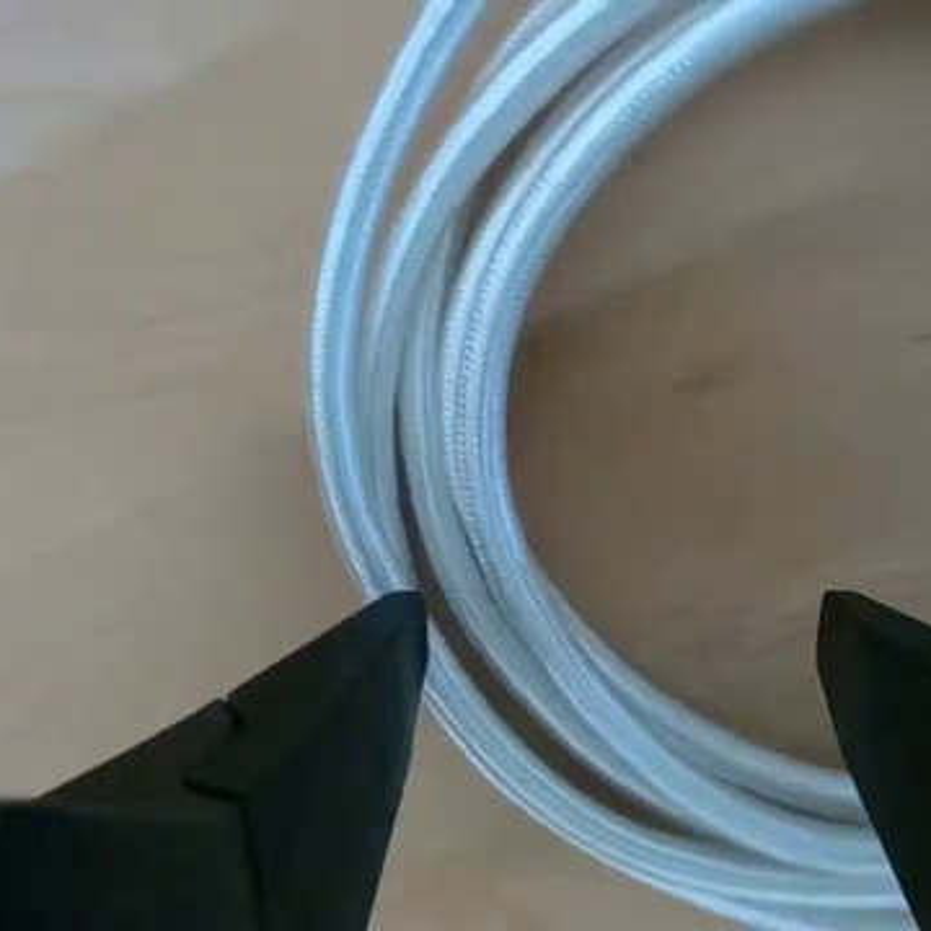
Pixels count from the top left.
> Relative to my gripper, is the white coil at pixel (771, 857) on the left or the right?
right
